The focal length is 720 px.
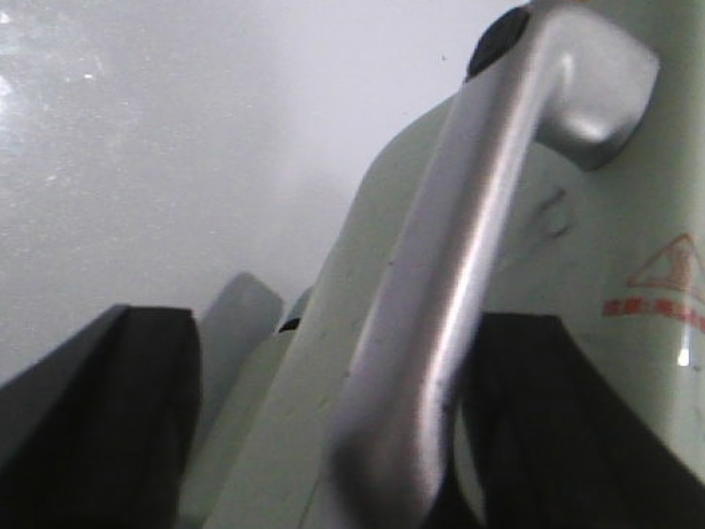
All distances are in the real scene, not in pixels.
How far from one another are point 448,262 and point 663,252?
0.166 feet

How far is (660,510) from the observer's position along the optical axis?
7.4 cm

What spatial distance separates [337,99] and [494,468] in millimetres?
357

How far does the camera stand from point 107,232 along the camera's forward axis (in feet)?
1.024

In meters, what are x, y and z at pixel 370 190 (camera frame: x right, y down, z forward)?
(0.008, -0.031, 0.296)

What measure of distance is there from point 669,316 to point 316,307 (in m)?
0.153

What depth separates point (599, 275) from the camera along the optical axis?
0.150 meters

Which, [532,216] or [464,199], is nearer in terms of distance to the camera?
[464,199]

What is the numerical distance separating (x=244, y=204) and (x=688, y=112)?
24.2cm

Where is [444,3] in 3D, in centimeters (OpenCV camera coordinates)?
(6.9, -19.4, 52.6)

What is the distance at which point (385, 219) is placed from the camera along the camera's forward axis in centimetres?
26.3

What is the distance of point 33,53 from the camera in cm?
30.3

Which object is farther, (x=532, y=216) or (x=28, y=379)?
(x=532, y=216)

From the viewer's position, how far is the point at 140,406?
9.2 centimetres

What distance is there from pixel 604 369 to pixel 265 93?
0.964 ft

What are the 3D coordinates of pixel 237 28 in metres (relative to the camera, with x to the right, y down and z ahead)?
(-0.063, -0.129, 0.384)

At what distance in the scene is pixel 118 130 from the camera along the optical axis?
0.324 meters

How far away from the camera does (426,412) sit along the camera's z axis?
0.346 feet

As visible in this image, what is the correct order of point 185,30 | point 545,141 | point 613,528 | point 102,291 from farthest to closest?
point 185,30 > point 102,291 > point 545,141 > point 613,528

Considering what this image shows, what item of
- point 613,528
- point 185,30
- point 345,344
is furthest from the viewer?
point 185,30

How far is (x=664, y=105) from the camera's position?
0.167m

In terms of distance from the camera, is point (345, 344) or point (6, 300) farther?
point (6, 300)

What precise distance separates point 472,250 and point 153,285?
0.228 m
